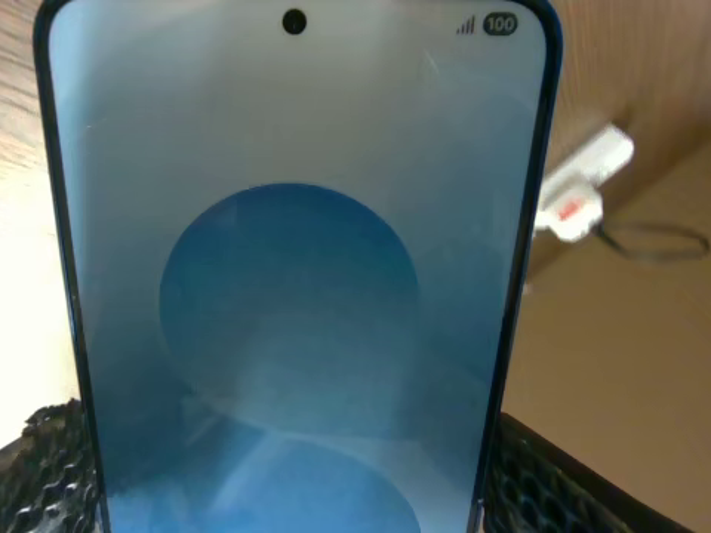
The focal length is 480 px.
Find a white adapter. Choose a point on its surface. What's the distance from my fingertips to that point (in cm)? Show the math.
Where the fingertips would meet: at (292, 437), depth: about 9.5 cm
White adapter: at (571, 199), depth: about 45.9 cm
Ahead = object depth - fingertip depth = 45.9 - 9.5 = 36.4 cm
Right of the fingertips: about 26.4 cm
Down from the fingertips: about -9.9 cm
Straight-line distance = sqrt(ahead^2 + right^2 + down^2) = sqrt(36.4^2 + 26.4^2 + (-9.9)^2) = 46.0 cm
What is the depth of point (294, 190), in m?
0.075
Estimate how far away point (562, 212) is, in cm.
46.1
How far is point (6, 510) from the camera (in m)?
0.063
